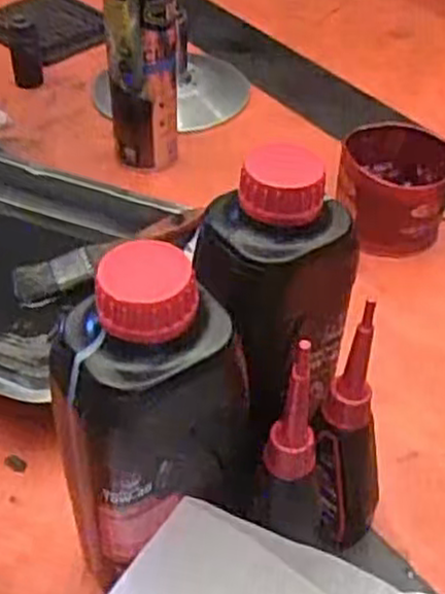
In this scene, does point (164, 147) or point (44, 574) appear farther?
point (164, 147)

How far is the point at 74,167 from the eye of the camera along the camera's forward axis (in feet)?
2.802

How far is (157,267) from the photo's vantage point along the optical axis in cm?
34.0

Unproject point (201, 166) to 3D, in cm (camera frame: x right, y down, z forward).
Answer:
(-2.2, -13.8, 82.0)

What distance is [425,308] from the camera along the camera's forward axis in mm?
660

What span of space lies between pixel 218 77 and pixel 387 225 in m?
0.374

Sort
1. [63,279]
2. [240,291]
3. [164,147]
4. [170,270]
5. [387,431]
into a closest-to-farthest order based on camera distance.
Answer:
[170,270], [240,291], [387,431], [63,279], [164,147]

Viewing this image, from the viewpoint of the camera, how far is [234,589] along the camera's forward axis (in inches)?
16.62

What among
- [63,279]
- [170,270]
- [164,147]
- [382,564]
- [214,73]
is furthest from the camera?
[214,73]

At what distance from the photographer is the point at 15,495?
1.740ft

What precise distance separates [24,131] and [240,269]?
539 mm

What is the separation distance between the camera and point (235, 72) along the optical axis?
97.4cm

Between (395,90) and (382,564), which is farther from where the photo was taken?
(395,90)

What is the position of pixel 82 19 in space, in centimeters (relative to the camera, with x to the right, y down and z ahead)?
(-18.6, -37.1, 103.8)

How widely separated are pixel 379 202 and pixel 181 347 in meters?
0.376

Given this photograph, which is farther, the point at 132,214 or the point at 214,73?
the point at 214,73

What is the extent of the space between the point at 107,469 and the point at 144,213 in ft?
1.242

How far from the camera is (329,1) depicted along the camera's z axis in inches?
45.43

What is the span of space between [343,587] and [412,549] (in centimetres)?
7.3

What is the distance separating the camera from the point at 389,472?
545mm

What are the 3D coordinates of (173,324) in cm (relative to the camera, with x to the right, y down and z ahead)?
(-2.1, 1.2, 33.7)

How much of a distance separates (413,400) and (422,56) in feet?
1.837

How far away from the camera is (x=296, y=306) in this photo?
42.3 centimetres
